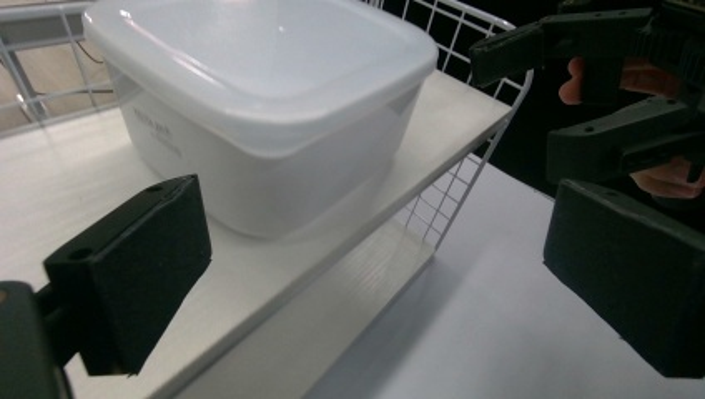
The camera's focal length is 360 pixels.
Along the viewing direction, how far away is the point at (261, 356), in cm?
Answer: Its depth is about 29.8 cm.
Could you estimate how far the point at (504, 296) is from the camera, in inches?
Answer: It's roughly 15.7 in from the lens.
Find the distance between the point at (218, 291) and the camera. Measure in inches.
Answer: 5.2 in.
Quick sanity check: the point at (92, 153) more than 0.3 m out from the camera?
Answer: No.
